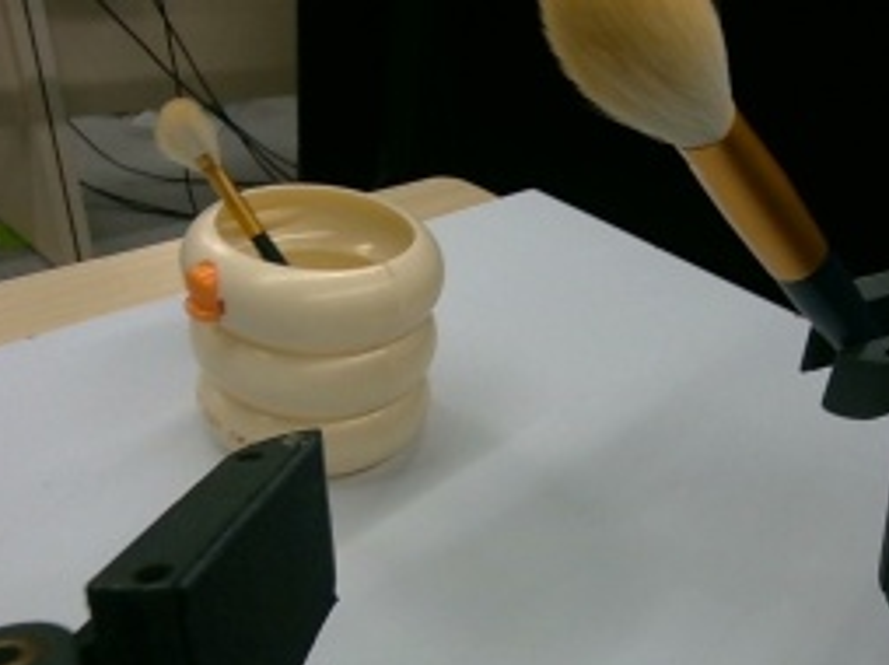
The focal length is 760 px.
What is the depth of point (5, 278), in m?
1.56
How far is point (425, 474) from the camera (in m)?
0.34
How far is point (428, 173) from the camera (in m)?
1.45
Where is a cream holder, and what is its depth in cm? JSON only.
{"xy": [313, 323], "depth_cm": 27.4}
